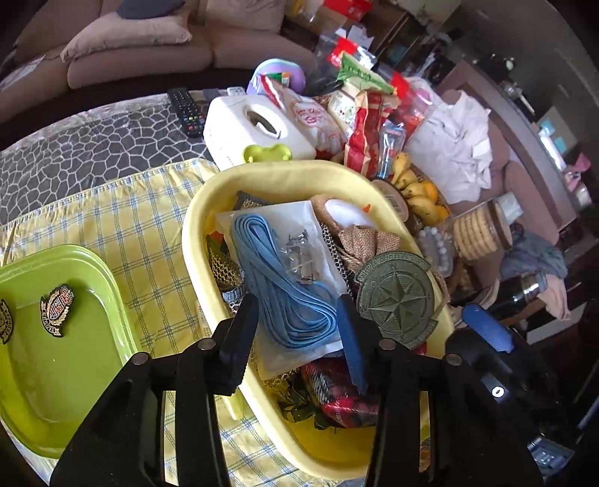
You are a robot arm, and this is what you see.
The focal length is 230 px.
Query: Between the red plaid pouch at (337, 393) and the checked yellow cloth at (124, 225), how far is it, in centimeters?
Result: Looks like 30.5 cm.
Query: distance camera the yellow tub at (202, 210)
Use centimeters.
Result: I'd say 14.0 cm.
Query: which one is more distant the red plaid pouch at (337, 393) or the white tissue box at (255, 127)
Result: The white tissue box is the more distant one.
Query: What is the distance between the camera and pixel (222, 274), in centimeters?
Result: Estimated at 13.5 cm.
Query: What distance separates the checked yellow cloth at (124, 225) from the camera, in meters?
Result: Estimated at 0.243 m.
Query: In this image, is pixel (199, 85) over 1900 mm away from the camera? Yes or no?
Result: no
